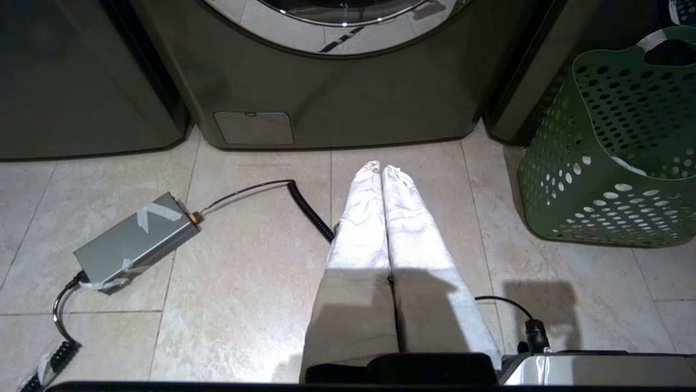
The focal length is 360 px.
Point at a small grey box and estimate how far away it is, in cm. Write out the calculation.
Position in the image: (150, 233)
Endpoints: (122, 220), (151, 265)
Apparent size = sqrt((151 - 122)^2 + (265 - 220)^2) = 54 px
True size: about 10.9 cm
Distance = focal length * true size / apparent size = 360 * 10.9 / 54 = 72.7 cm
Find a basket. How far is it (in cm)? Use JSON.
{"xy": [607, 169], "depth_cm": 52.5}
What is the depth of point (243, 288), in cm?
72.6
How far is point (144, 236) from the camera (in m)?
0.719
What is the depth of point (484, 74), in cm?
71.3
